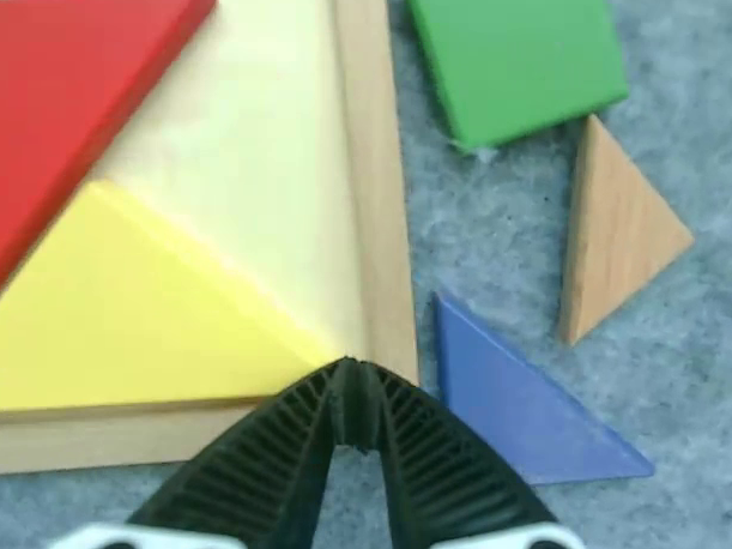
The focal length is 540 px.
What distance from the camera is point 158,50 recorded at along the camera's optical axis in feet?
0.35

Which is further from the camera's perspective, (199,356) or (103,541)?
(199,356)

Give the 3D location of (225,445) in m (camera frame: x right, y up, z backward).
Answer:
(-0.024, -0.029, -0.094)

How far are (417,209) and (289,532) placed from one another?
6.5 cm

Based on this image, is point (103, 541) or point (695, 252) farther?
point (695, 252)

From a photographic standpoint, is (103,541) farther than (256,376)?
No

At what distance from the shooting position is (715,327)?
0.12 m

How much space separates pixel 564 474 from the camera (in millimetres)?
119

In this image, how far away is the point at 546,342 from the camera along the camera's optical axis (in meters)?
0.12

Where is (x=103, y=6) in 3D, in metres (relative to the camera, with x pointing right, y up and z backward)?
(-0.051, 0.052, -0.106)

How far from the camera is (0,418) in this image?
125mm

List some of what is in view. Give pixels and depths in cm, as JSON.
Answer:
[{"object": "blue triangle", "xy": [516, 404], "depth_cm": 11.6}, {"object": "green square", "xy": [516, 56], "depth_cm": 10.4}, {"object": "yellow triangle", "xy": [134, 309], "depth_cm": 11.7}, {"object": "plain wooden triangle", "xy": [618, 230], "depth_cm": 11.0}]

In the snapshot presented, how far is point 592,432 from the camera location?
0.382ft

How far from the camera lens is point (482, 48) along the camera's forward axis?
104 mm

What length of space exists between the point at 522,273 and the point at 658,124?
1.56 inches

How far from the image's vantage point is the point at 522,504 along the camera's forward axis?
83 millimetres

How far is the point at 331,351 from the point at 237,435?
0.106 feet
